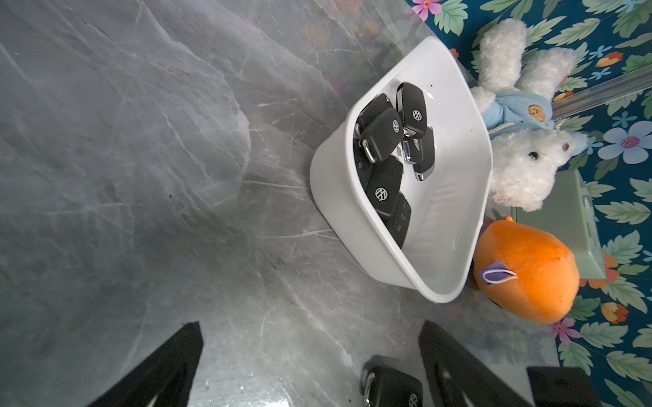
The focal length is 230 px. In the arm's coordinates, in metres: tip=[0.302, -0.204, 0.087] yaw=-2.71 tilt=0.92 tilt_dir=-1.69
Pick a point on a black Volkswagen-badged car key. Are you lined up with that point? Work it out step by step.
Black Volkswagen-badged car key: pixel (381, 134)
Going straight down, the gripper lands at: (252, 311)
Gap right in the picture: about 0.097 m
Gap up in the picture: about 0.139 m
Picture right, in the arm's axes = (cos(yaw), sin(yaw)) = (cos(-2.71), sin(-2.71)) = (-0.908, -0.418)
Picture up, in the arm's axes = (-sin(yaw), cos(yaw)) = (0.418, -0.908)
Move = gap right * picture right + gap up * picture up = 0.097 * (-0.908, -0.418) + 0.139 * (0.418, -0.908) = (-0.030, -0.167) m
Goal = tip + move = (0.302, -0.204) + (-0.030, -0.167) = (0.272, -0.371) m
Length of the move = sqrt((-0.030)^2 + (-0.167)^2) = 0.170 m
Lined up (within 0.02 m)? 0.170 >= 0.02, so no
